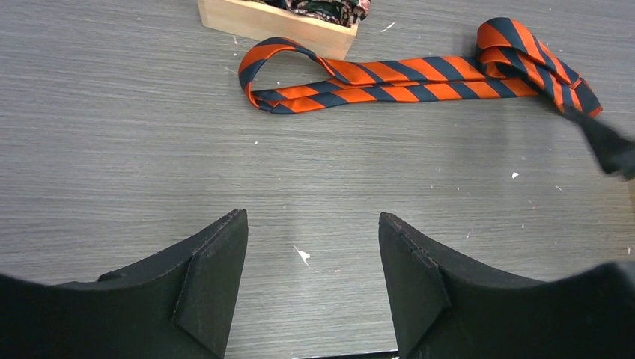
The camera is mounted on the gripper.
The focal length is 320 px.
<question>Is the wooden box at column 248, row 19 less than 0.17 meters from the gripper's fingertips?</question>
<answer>no</answer>
